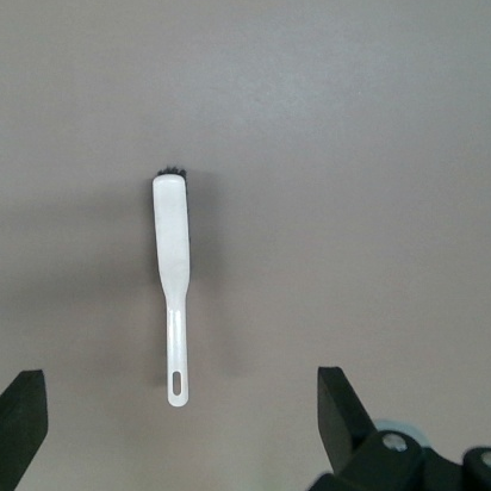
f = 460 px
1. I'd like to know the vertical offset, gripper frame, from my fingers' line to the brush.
Up by 0.042 meters.
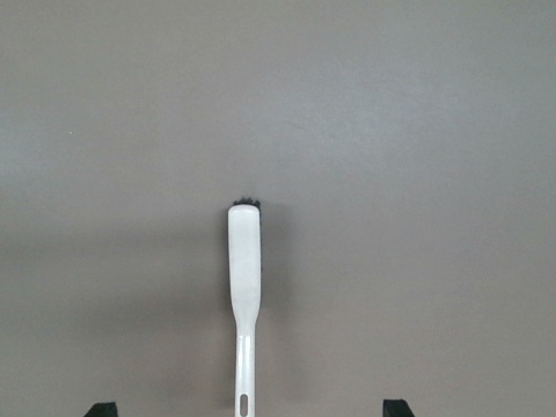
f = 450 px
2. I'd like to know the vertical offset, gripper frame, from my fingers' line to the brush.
Up by 0.051 meters.
